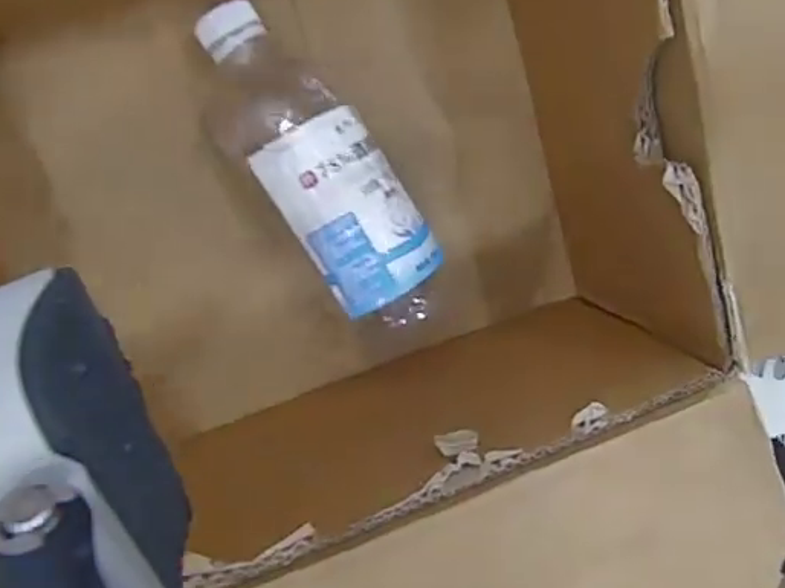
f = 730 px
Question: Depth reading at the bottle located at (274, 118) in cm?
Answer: 33.9 cm.

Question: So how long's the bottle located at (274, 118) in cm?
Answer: 18.9 cm.

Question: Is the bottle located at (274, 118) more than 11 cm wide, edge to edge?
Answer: Nope.

